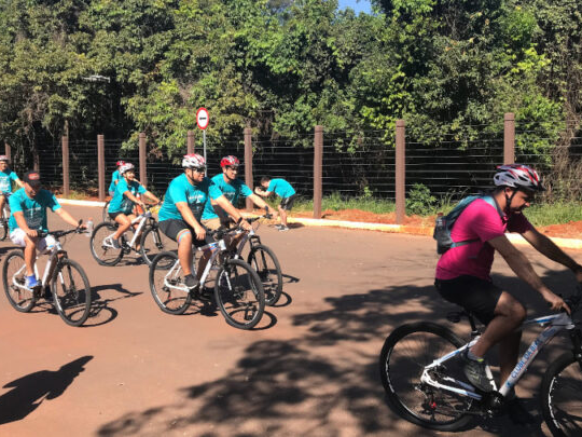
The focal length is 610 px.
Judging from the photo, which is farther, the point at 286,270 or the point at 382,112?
the point at 382,112

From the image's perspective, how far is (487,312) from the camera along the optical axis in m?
3.67

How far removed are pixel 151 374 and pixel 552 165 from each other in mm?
13074

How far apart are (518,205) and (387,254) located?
7270mm

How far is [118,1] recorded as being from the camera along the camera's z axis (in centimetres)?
2775

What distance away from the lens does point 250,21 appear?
22680mm

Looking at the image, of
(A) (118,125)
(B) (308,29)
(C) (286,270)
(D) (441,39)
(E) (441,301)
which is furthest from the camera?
(A) (118,125)

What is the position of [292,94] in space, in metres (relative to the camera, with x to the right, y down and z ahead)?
(0.06, -4.43, 21.79)

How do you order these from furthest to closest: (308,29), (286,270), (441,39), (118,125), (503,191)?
(118,125), (308,29), (441,39), (286,270), (503,191)

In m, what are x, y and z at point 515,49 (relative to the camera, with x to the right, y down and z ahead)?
(7.36, -5.54, 19.61)

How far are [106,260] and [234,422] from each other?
7083 mm

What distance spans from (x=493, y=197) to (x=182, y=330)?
3852 mm

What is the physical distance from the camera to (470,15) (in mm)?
18760

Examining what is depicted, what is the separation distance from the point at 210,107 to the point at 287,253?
1112 centimetres

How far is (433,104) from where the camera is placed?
1608cm

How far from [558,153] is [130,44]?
17.9 metres

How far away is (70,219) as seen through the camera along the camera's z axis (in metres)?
7.38

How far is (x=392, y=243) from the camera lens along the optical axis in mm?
12225

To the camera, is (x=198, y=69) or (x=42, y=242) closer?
(x=42, y=242)

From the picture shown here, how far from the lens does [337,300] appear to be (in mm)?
7492

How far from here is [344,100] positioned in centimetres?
2059

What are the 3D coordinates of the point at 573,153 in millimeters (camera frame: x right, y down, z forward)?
(7043, -1611, 14840)
